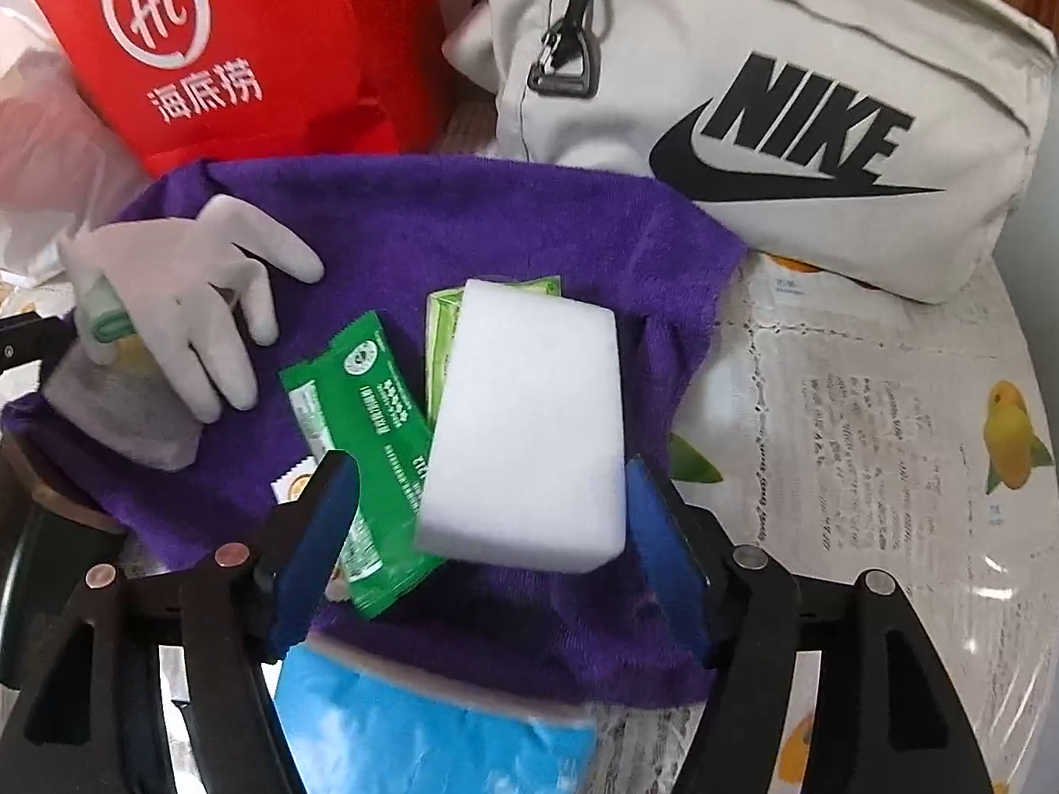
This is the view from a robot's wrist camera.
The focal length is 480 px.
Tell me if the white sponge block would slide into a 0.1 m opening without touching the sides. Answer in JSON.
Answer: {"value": true}
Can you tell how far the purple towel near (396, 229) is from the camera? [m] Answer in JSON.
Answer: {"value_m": 0.243}
